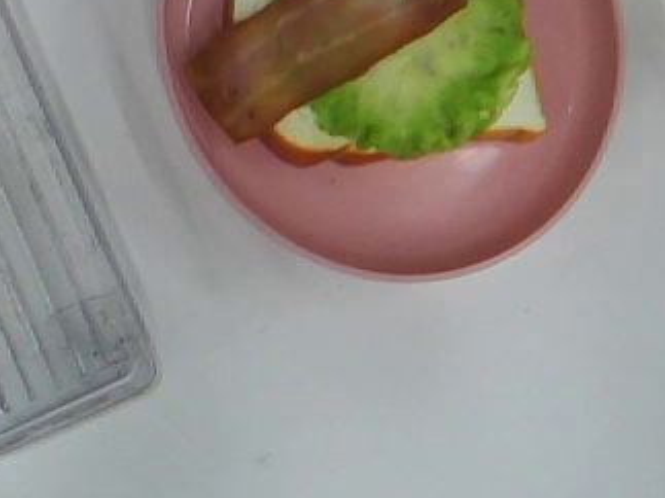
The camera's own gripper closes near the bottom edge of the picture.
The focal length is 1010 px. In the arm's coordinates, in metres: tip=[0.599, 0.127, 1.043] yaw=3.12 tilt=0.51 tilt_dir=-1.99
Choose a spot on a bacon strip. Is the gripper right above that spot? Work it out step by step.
Bacon strip: at (320, 36)
Going straight down, the gripper lands at: (132, 371)
Offset right in the image ~ 0.070 m
Offset up in the image ~ 0.141 m
Image right, in the arm's axes = (cos(yaw), sin(yaw)) = (cos(3.12), sin(3.12)) = (-1.000, 0.022)
Image up, in the arm's axes = (-sin(yaw), cos(yaw)) = (-0.022, -1.000)
Move = offset right * image right + offset up * image up = 0.070 * (-1.000, 0.022) + 0.141 * (-0.022, -1.000) = (-0.073, -0.139) m
Target = tip + move = (0.599, 0.127) + (-0.073, -0.139) = (0.526, -0.012) m
Length of the move = sqrt((-0.073)**2 + (-0.139)**2) = 0.157 m
Lined up (within 0.02 m)? 0.157 >= 0.02, so no
